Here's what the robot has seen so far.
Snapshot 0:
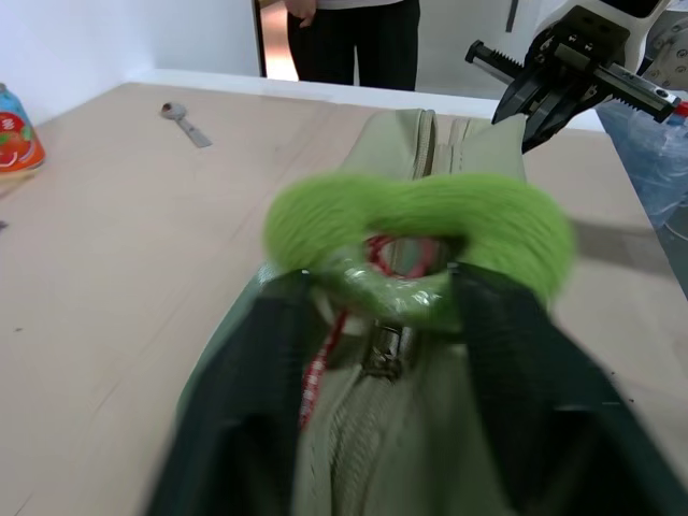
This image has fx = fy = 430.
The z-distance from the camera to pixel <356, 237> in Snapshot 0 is 4.1 inches.
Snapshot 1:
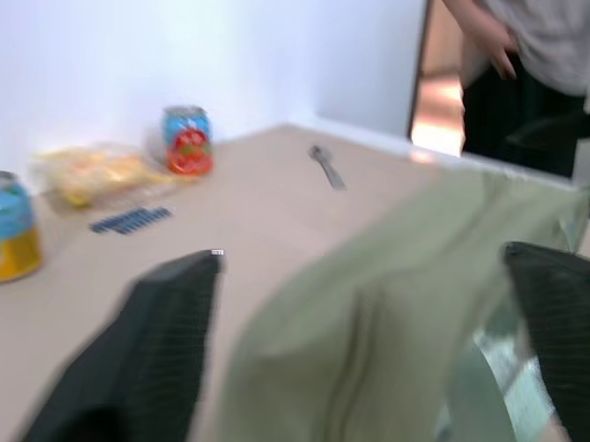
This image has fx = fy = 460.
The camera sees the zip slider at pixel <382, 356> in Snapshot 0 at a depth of 4.6 inches.
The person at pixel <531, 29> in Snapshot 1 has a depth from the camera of 38.9 inches.
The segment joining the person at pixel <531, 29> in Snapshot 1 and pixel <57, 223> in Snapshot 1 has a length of 40.0 inches.
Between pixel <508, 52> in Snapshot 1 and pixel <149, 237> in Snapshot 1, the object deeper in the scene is pixel <508, 52> in Snapshot 1.
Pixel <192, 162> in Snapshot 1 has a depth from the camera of 24.8 inches.
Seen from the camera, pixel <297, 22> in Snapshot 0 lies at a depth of 42.9 inches.
